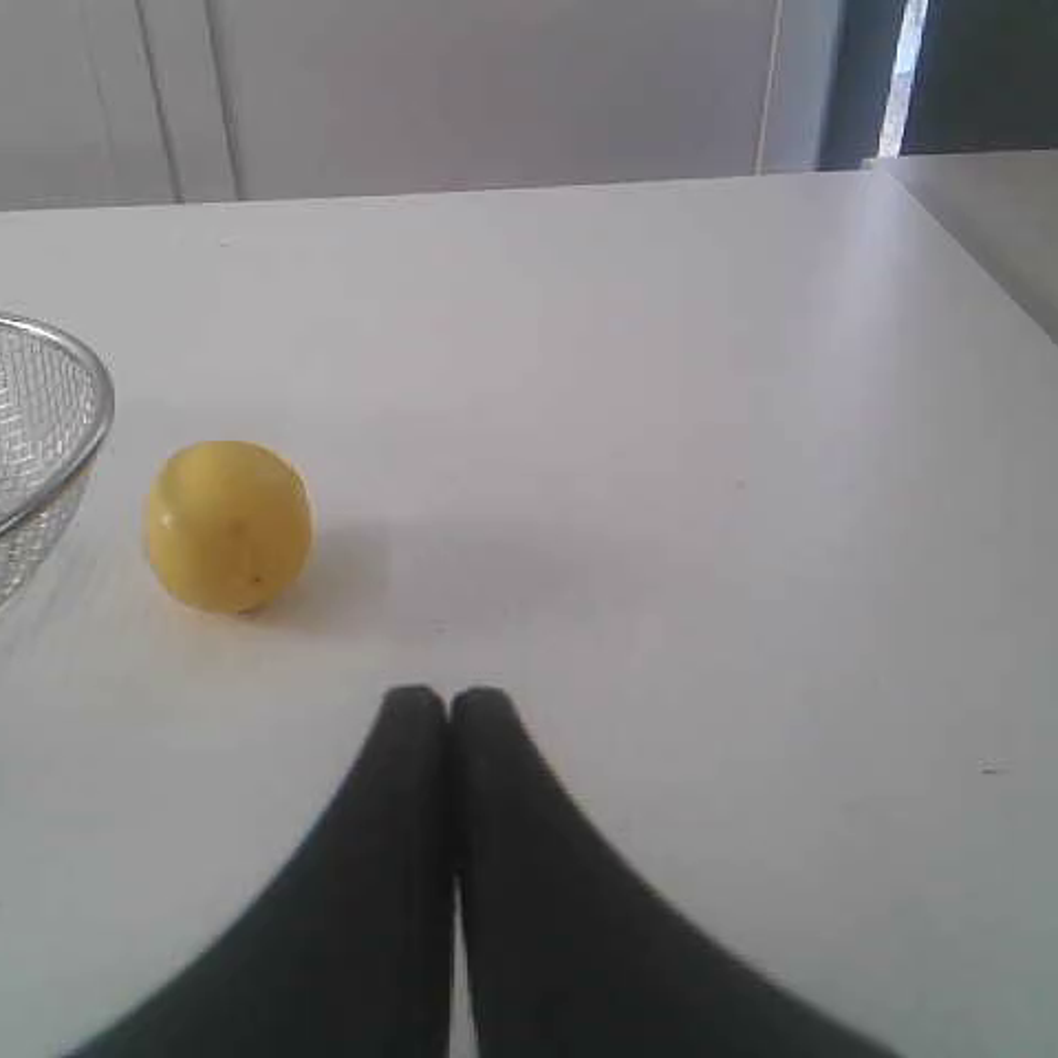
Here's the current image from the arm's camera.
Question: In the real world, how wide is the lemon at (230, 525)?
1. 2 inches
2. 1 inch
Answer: 1. 2 inches

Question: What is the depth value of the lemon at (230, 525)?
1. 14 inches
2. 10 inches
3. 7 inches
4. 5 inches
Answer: 1. 14 inches

